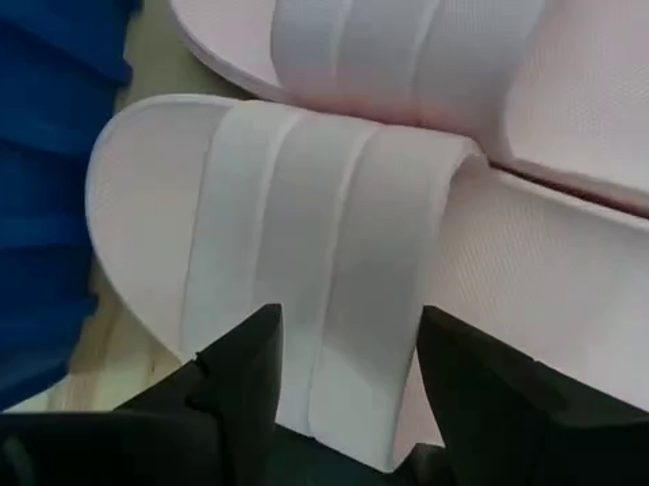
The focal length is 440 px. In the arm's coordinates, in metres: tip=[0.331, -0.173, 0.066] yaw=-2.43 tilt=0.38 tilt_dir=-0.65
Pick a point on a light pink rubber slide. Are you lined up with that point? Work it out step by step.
Light pink rubber slide: at (344, 216)
Where the gripper would land: (351, 323)
Offset right in the picture: about -0.002 m
Offset up in the picture: about 0.027 m
Picture right, in the arm's axes = (cos(yaw), sin(yaw)) = (cos(-2.43), sin(-2.43)) = (-0.757, -0.653)
Picture up, in the arm's axes = (-sin(yaw), cos(yaw)) = (0.653, -0.757)
Move = offset right * picture right + offset up * picture up = -0.002 * (-0.757, -0.653) + 0.027 * (0.653, -0.757) = (0.019, -0.019) m
New position = tip + move = (0.331, -0.173) + (0.019, -0.019) = (0.350, -0.192) m
Length of the move = sqrt(0.019^2 + (-0.019)^2) = 0.027 m
Lined up (within 0.02 m)? 0.027 >= 0.02, so no
